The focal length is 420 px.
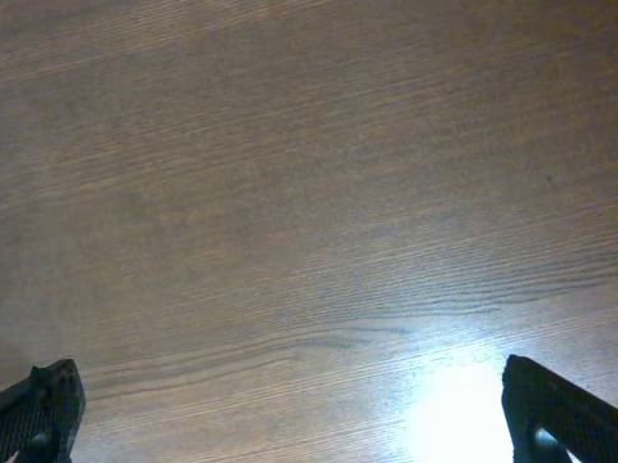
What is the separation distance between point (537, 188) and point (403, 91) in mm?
134

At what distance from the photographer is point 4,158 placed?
31.9 centimetres

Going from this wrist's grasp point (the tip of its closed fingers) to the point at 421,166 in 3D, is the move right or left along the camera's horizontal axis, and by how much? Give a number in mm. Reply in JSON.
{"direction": "right", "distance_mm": 96}

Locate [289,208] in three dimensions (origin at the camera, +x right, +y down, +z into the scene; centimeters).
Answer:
(-1.7, -1.8, 33.7)

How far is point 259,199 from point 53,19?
8.54 inches

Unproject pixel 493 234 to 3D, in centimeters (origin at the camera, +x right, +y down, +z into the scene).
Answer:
(15.0, 0.3, 34.9)

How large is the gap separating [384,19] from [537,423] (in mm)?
324

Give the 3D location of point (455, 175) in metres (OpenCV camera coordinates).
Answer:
(0.117, -0.045, 0.344)

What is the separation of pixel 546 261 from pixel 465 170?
0.333ft

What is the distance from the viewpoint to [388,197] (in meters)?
0.34

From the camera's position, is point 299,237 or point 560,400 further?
point 299,237

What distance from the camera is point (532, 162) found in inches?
13.68

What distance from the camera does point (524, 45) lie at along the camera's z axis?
34.1 centimetres

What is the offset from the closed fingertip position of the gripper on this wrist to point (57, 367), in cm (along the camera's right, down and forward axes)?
(-4.8, -0.5, -0.9)

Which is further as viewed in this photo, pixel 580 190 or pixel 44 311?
pixel 580 190

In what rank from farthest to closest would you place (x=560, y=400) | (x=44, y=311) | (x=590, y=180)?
(x=590, y=180) > (x=44, y=311) > (x=560, y=400)

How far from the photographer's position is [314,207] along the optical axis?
1.110ft

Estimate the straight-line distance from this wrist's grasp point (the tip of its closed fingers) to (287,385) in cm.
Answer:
26.9

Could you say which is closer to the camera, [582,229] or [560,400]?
[560,400]

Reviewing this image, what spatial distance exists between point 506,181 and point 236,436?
306 millimetres

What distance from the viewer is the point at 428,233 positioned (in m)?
0.35

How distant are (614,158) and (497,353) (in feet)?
0.60

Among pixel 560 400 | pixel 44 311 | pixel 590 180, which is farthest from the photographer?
pixel 590 180

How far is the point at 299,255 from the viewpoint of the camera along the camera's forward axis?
13.39 inches

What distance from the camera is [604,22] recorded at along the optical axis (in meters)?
0.34

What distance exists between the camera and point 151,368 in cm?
33.8

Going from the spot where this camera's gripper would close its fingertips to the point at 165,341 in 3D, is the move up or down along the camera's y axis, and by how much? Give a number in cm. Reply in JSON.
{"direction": "down", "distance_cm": 5.6}
